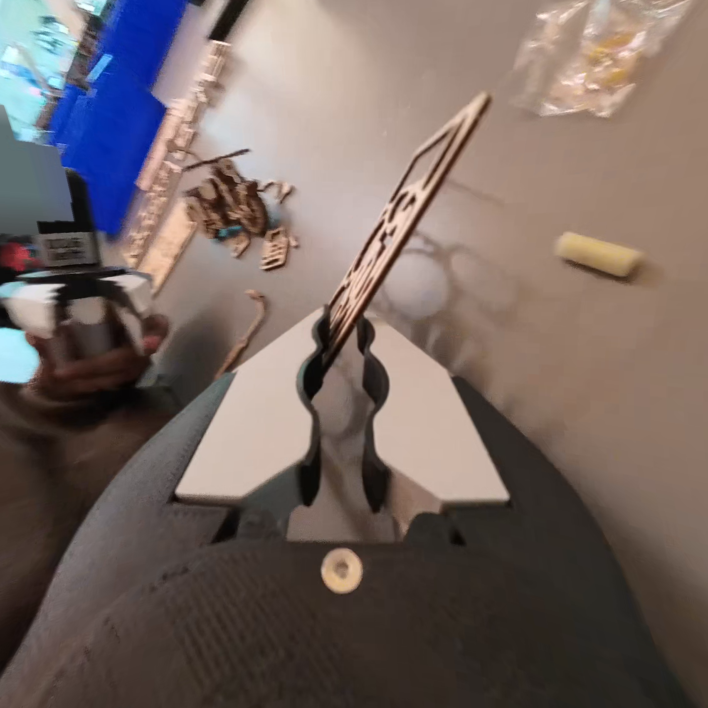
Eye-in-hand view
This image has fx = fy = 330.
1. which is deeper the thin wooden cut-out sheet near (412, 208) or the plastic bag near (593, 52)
The plastic bag.
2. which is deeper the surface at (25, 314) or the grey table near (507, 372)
The surface at (25, 314).
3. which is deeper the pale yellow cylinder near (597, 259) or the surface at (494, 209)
The surface at (494, 209).
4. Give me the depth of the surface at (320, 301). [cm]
Looks like 22.2cm.
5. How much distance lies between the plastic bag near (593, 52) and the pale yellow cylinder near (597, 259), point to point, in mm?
Looks like 101mm.
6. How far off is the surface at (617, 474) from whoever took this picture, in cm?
Somewhere near 11.5cm.
